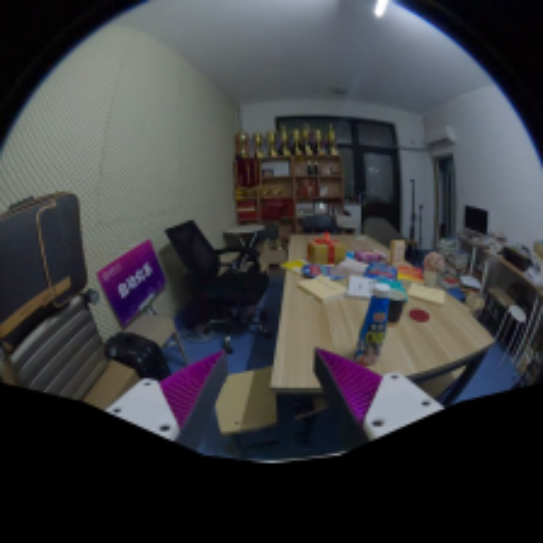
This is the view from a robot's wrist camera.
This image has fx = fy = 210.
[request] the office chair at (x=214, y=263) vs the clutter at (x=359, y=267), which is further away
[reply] the office chair
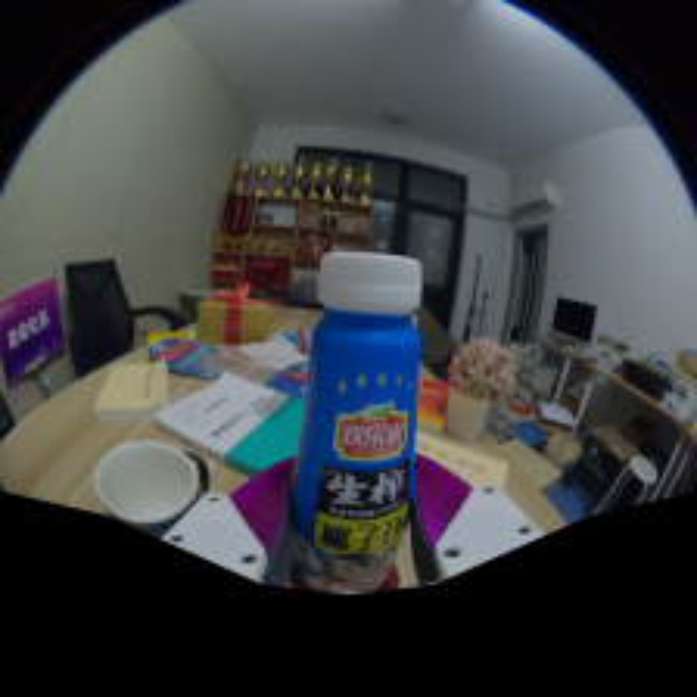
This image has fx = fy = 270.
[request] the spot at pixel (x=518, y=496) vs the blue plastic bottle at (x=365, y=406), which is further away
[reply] the spot at pixel (x=518, y=496)
